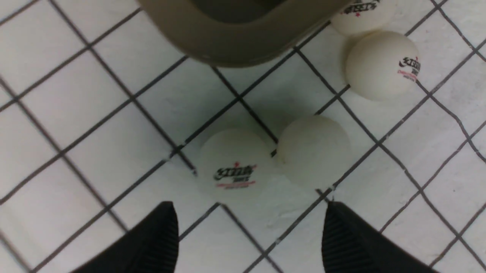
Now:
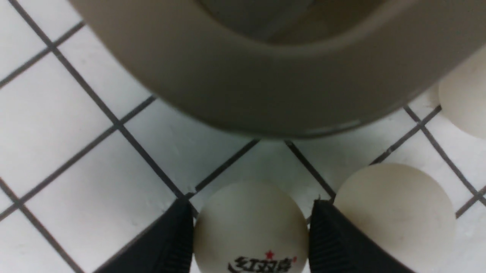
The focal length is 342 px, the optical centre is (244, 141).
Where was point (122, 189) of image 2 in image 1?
[134, 142]
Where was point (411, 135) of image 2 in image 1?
[330, 103]
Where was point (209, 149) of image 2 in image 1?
[194, 115]
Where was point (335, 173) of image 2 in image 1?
[281, 129]
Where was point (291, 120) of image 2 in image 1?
[233, 57]
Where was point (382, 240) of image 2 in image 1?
[304, 156]
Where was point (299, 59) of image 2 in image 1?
[236, 31]
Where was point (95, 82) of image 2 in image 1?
[114, 70]
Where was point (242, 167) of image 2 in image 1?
[217, 126]
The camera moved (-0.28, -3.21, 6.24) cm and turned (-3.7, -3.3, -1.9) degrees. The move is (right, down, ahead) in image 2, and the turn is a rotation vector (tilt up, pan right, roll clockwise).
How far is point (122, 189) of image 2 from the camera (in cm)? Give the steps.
Same point in image 1: (134, 142)
Lens distortion: small
Corrected for the turn = (134, 142) rotated by (3.7, 3.3, 1.9) degrees = (156, 117)
Shift in y = 117 − 189 = -72 px
Pixels from centre = 117 − 141 = -24 px
Depth = (focal length × move down − pixels from centre × move ahead) ÷ shift = (342 × (-3.21) − (-24) × 6.24) ÷ (-72) = (-1097.82 − (-149.76)) ÷ (-72) = -948.06 ÷ (-72) = 13.2 cm
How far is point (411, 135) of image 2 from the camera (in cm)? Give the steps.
Same point in image 1: (330, 103)
Lens distortion: small
Corrected for the turn = (330, 103) rotated by (3.7, 3.3, 1.9) degrees = (354, 83)
Shift in x = 354 − 411 = -57 px
Pixels from centre = 354 − 244 = 110 px
Depth = (focal length × move right − pixels from centre × move ahead) ÷ shift = (342 × (-0.28) − 110 × 6.24) ÷ (-57) = (-95.76 − 686.4) ÷ (-57) = -782.16 ÷ (-57) = 13.7 cm
